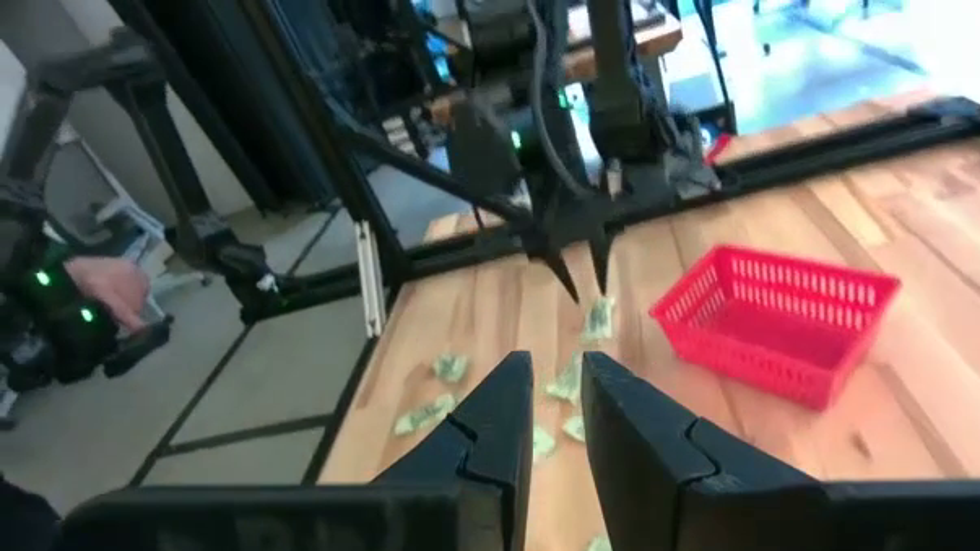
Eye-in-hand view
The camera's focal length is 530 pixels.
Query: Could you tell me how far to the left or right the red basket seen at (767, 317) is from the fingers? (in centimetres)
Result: Estimate: 21.3 centimetres right.
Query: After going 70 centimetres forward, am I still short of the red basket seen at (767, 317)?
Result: No.
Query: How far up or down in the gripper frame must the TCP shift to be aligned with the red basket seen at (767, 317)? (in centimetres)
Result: Move 13.3 centimetres down.
